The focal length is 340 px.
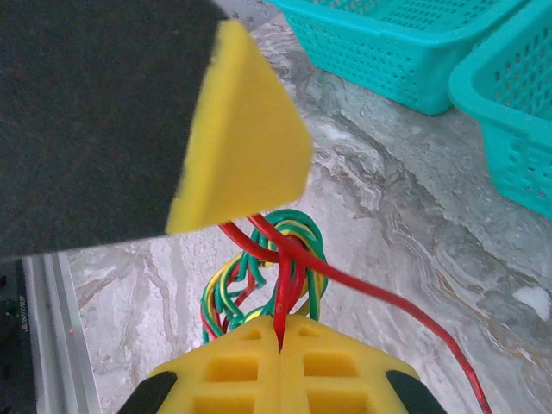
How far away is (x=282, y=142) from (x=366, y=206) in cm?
24.0

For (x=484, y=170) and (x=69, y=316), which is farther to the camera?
(x=69, y=316)

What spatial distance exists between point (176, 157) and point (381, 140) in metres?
0.313

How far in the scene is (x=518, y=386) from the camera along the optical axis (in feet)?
0.635

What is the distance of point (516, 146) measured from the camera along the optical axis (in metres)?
0.200

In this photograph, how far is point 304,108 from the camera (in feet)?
1.304

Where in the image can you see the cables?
(289, 246)

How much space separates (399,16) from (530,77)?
26.4cm

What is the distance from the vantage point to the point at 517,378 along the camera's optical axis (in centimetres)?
19.6

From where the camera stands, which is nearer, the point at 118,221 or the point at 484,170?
the point at 118,221

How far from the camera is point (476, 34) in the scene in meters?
0.225

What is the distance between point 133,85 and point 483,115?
0.194 m

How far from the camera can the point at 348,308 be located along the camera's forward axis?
247 millimetres

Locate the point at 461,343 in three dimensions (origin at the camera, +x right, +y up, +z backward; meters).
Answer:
(0.118, -0.087, -0.214)

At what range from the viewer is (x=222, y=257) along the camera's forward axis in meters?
0.306

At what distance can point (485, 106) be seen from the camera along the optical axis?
0.186 meters

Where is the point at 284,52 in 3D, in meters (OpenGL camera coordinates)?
(0.010, 0.224, -0.485)

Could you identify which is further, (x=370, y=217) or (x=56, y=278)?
(x=56, y=278)
